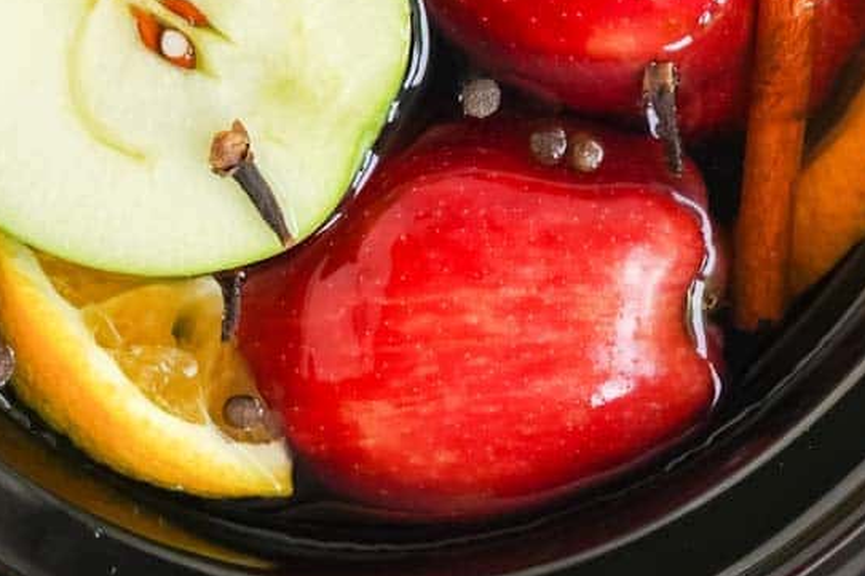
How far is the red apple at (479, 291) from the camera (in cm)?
73.7
